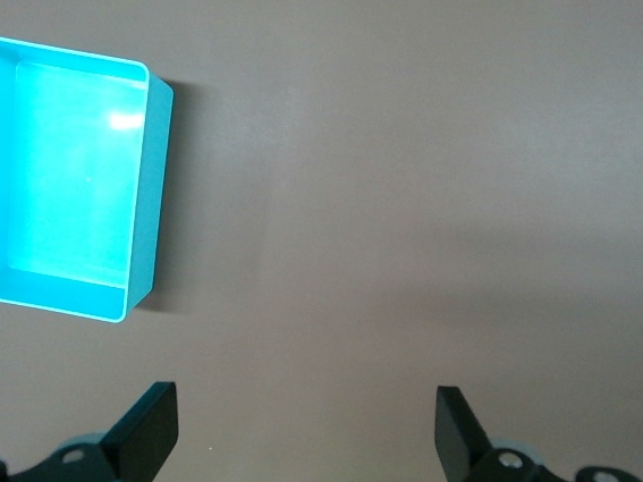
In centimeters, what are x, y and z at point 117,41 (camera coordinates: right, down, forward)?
(-28.0, -27.4, 61.0)

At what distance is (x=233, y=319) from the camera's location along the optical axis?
0.663 metres

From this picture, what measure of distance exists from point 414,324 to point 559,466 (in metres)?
0.331

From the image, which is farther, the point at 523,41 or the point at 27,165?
the point at 27,165

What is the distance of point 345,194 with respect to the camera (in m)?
0.625

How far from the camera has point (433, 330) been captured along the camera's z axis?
0.649 meters

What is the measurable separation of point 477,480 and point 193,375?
2.124 ft

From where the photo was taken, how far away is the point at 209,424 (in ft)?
2.272

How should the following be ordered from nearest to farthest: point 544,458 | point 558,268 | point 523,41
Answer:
point 523,41 → point 558,268 → point 544,458

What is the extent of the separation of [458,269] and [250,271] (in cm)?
30.5

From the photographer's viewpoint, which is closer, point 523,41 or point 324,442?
point 523,41

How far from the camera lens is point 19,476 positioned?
0.106 m

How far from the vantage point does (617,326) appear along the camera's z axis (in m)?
0.632

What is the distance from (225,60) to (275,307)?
1.168 feet

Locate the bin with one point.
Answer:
(140, 183)

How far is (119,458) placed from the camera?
0.115 meters

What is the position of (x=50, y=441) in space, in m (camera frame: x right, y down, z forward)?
(-0.435, 0.322, 0.711)

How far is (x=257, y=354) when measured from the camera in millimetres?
670
